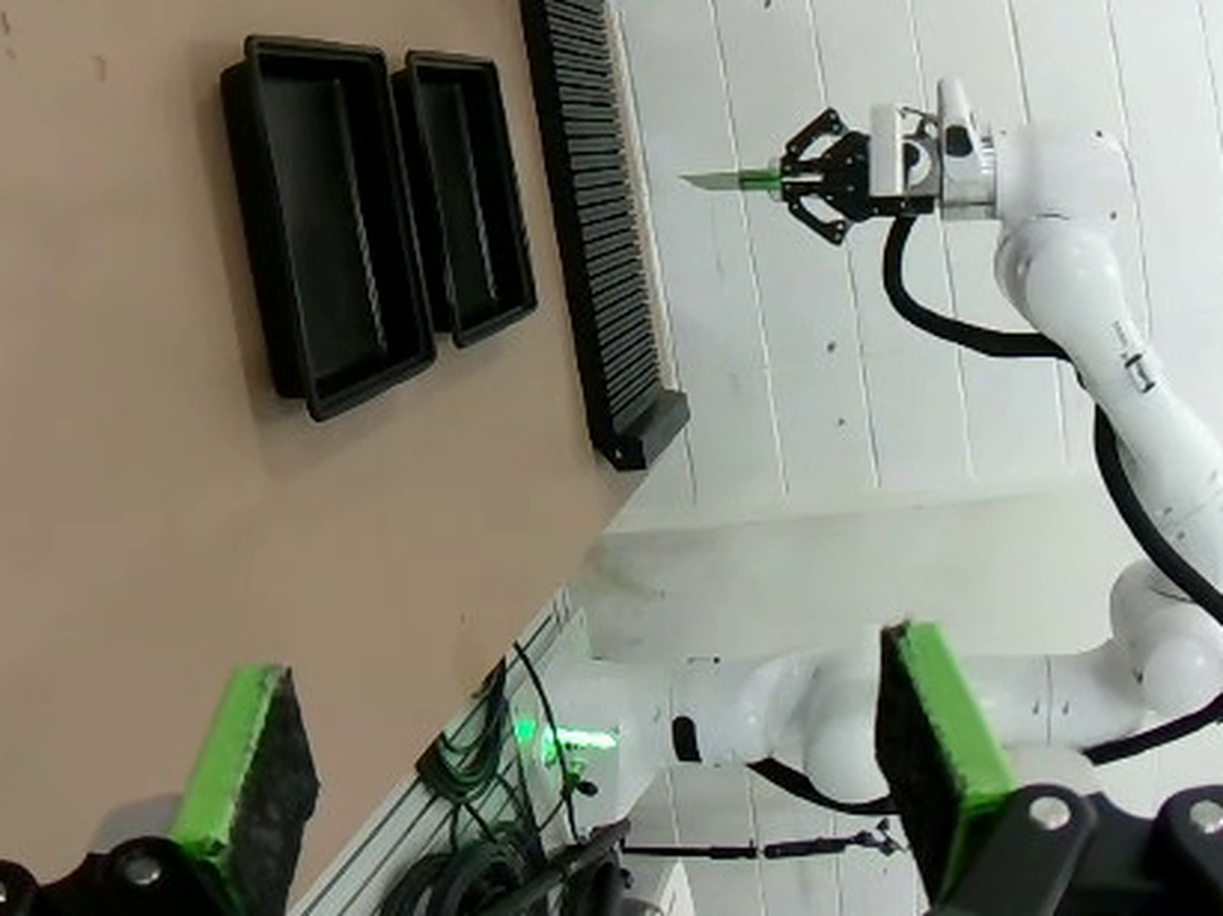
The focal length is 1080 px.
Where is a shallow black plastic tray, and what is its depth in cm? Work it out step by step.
Position in the image: (310, 111)
Endpoints: (296, 41), (359, 398)
Size in pixels = √((359 - 296)² + (398 - 41)²) = 363 px
True size ≈ 18.9 cm
Distance from the camera = focal length × true size / size in pixels = 1080 × 18.9 / 363 = 56.2 cm
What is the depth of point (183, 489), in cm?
44.6
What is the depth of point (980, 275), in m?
2.010
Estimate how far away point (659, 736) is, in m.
1.066
